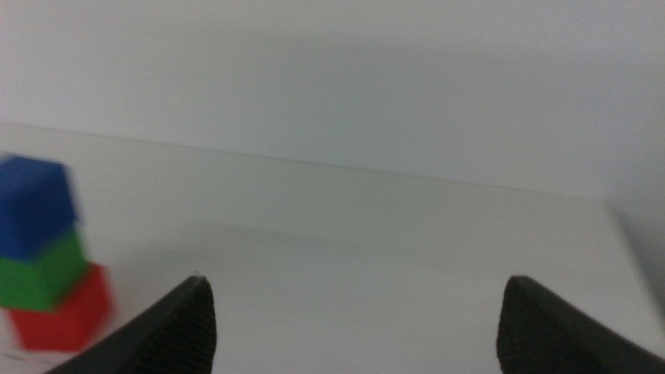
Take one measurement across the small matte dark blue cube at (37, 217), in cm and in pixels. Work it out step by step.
Physical size ≈ 6.5 cm
Edges: (37, 160), (37, 252)
Size in pixels = 252 − 160 = 92 px
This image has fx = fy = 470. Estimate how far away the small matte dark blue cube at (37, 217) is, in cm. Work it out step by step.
Distance = focal length × physical size / size in pixels = 470 × 6.5 / 92 = 33.2 cm
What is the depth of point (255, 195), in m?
0.554
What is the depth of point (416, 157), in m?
0.628
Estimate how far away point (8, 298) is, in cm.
33.9
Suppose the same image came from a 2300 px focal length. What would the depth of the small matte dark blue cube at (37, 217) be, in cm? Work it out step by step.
Distance = focal length × physical size / size in pixels = 2300 × 6.5 / 92 = 162.5 cm
